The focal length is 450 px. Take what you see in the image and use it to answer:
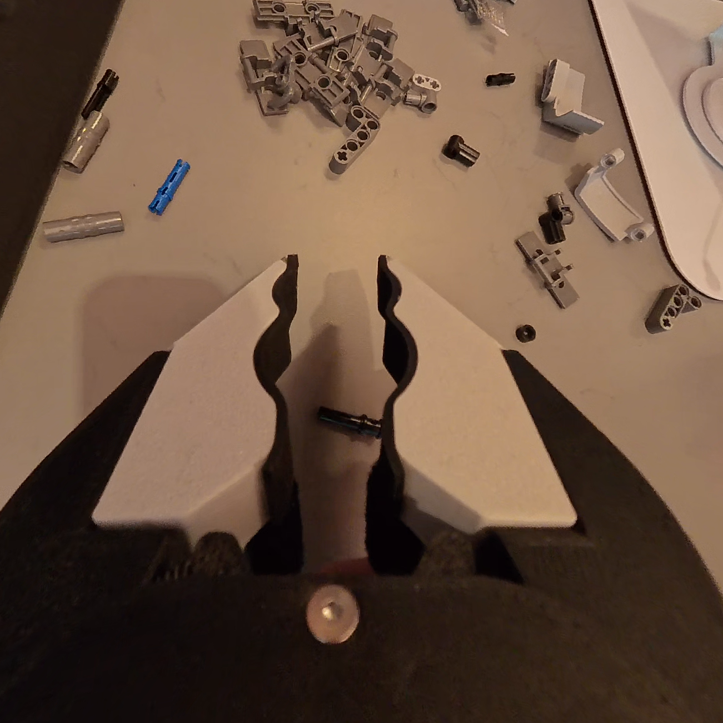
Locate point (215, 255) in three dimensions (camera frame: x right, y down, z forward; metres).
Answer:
(-0.056, -0.042, 0.162)

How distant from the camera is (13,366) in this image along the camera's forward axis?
0.136 meters

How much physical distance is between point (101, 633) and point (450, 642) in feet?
0.121

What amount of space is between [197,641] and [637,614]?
51mm

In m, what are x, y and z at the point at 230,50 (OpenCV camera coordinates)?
(-0.059, -0.139, 0.179)

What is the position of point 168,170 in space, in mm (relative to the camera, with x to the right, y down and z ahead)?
(-76, -76, 162)

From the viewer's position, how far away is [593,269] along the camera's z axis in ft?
0.726

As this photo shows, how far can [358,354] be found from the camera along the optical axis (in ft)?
0.572

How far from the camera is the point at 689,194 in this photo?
9.84 inches

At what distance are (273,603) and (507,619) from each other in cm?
2.6

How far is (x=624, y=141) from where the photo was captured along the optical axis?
247 millimetres

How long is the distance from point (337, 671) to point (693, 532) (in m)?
0.217

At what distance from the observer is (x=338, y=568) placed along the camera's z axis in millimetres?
159

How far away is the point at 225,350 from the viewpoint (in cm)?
9.2

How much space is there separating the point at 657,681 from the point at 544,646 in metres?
0.011

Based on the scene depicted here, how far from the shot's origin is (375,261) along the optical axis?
0.184 meters

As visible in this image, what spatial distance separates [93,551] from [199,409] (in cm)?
2.6

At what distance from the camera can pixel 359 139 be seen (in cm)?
18.3
